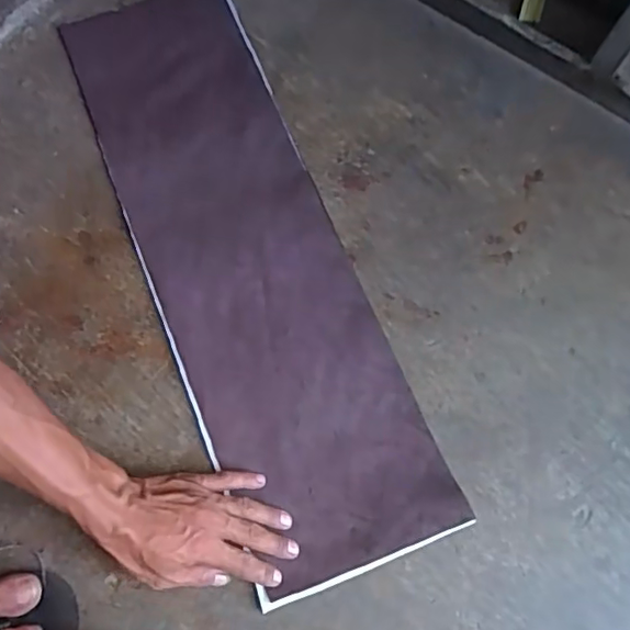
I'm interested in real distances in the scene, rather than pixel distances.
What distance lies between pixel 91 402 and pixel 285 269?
0.774 feet

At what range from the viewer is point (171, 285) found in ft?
2.081

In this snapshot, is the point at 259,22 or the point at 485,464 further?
the point at 259,22

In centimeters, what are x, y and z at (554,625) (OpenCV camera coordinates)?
(21.5, 28.0, 57.4)

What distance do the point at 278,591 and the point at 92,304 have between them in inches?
13.05

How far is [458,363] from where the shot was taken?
64.9cm

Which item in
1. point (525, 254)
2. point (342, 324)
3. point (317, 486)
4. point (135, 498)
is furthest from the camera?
point (525, 254)

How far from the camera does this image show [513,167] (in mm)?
736

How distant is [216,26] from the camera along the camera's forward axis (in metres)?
0.751

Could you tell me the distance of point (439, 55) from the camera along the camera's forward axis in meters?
0.769

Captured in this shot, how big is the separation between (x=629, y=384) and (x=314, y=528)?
35.2 centimetres

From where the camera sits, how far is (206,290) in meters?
0.636

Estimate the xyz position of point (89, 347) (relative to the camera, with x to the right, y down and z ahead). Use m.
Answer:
(-0.227, 0.033, 0.611)

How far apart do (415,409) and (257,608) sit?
237 millimetres

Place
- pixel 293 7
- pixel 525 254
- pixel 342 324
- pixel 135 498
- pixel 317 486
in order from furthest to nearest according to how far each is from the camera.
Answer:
pixel 293 7
pixel 525 254
pixel 342 324
pixel 317 486
pixel 135 498

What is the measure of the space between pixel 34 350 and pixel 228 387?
0.650 ft

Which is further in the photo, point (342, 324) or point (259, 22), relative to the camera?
point (259, 22)

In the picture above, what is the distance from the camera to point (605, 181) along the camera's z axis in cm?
74.4

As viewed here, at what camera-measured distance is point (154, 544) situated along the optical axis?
48.4 centimetres

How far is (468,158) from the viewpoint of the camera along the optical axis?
735 mm

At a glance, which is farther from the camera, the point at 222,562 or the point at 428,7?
the point at 428,7

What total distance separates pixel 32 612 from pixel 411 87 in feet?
2.216

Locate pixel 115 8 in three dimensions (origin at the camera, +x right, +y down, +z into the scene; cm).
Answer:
(-24.5, -37.4, 76.0)
